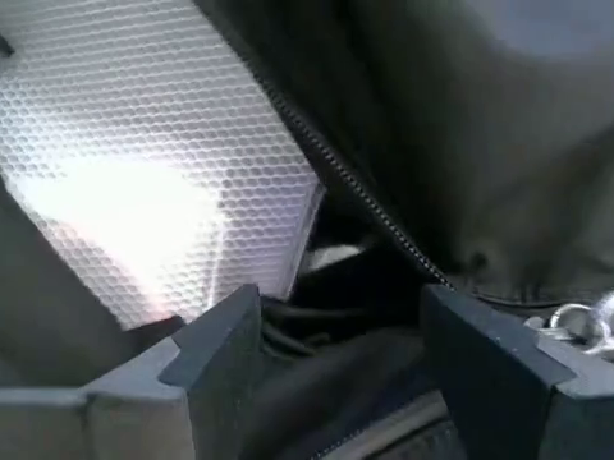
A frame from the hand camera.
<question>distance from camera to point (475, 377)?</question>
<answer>about 79 millimetres</answer>
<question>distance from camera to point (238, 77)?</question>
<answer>about 148 millimetres</answer>
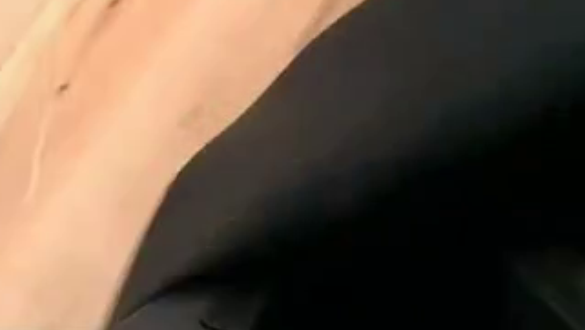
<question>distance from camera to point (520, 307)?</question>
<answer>about 72 millimetres</answer>
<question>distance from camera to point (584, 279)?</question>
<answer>about 70 millimetres</answer>
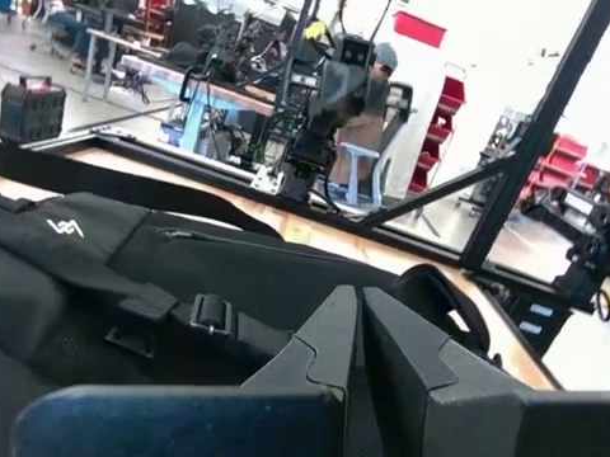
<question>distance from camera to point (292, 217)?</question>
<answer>about 795 millimetres</answer>
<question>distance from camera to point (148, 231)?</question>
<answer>about 390 millimetres</answer>
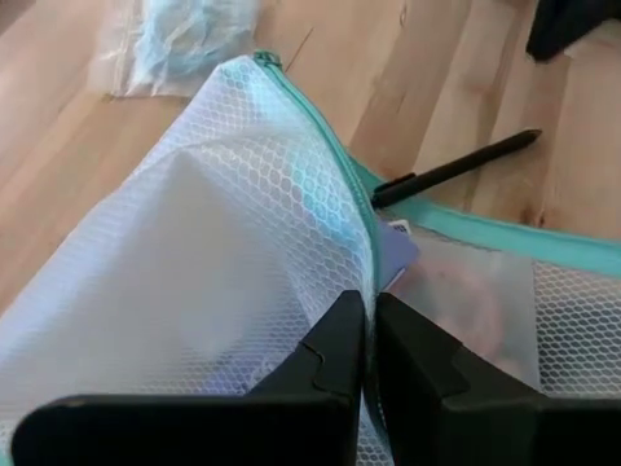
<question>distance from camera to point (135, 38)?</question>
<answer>about 301 millimetres</answer>
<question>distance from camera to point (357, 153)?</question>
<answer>about 277 millimetres</answer>
